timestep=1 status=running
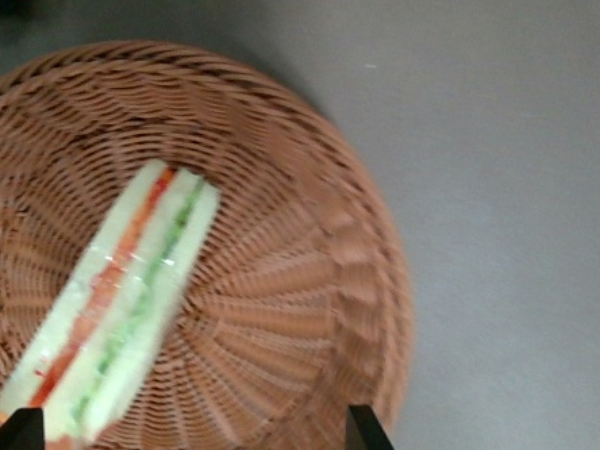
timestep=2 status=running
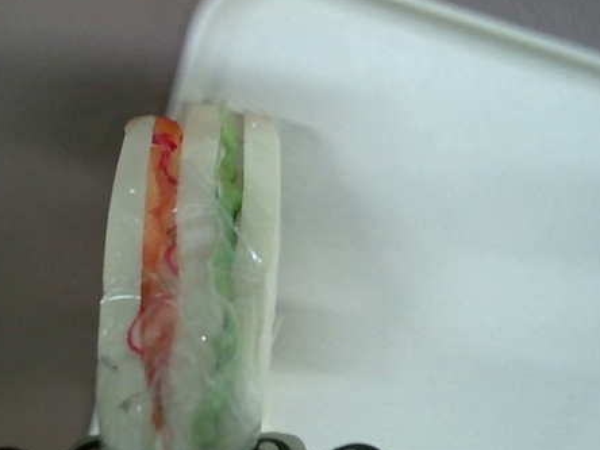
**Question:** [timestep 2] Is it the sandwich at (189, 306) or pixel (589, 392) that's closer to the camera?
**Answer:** sandwich at (189, 306)

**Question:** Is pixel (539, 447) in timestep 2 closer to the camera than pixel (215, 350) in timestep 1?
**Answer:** yes

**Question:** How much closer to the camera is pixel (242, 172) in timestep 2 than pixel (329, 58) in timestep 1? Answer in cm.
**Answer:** 15.9

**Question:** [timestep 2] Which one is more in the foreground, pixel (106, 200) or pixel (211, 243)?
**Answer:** pixel (211, 243)

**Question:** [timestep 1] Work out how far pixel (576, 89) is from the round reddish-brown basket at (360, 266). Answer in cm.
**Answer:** 15.8

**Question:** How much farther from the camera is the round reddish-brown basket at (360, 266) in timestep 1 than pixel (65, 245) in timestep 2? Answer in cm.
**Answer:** 8.6

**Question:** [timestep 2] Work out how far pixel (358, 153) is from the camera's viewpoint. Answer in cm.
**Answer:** 20.3

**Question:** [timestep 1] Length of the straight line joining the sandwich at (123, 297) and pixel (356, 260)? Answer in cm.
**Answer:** 12.8

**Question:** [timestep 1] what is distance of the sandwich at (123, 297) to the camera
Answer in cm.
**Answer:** 26.7

